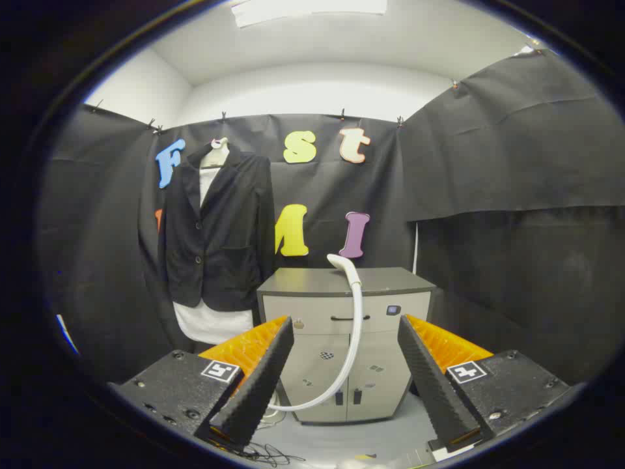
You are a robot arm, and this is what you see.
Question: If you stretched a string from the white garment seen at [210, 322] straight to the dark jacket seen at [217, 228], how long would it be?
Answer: 38.2 centimetres.

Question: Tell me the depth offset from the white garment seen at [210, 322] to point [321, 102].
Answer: 57.6 centimetres.

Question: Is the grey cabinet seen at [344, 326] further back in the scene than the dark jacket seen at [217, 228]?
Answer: No.

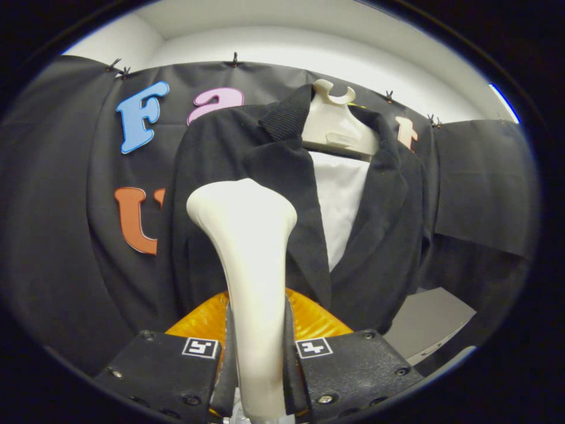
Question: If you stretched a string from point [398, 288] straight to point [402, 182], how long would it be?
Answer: 19.1 centimetres.

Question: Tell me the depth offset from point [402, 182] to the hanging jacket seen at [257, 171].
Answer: -2.9 centimetres.

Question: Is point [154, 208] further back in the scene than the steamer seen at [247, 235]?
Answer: Yes.

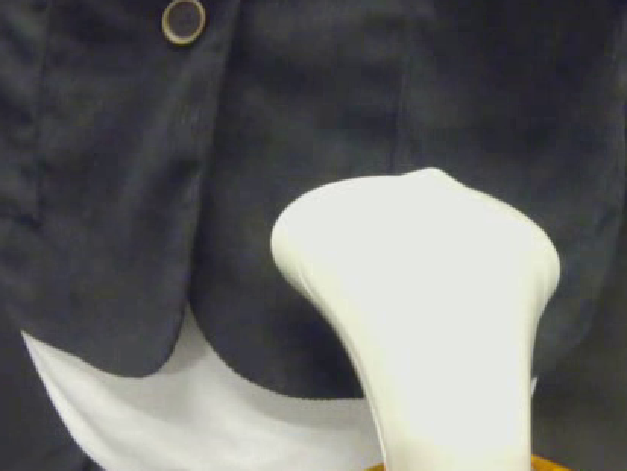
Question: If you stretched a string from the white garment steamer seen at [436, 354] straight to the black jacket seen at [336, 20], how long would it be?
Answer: 14.3 centimetres.

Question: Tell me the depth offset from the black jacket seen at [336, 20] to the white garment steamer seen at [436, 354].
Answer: -5.7 centimetres.

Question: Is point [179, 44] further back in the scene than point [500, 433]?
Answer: Yes.

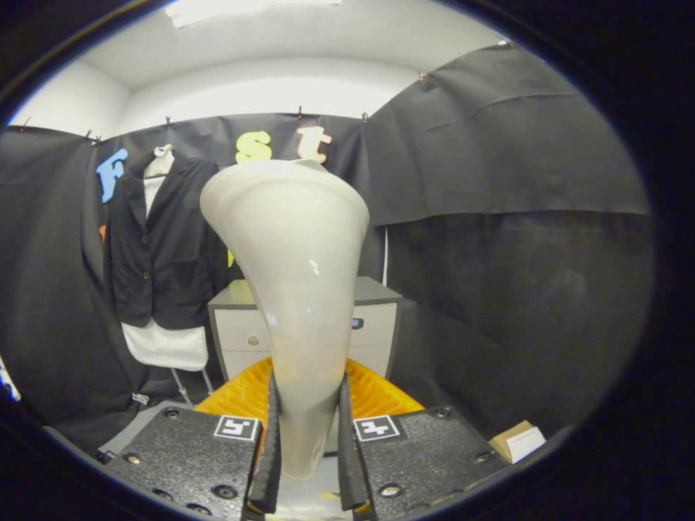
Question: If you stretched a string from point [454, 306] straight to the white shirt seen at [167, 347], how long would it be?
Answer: 104.0 centimetres.

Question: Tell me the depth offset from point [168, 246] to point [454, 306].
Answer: 28.0 centimetres.

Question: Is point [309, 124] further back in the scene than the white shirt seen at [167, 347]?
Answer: Yes.

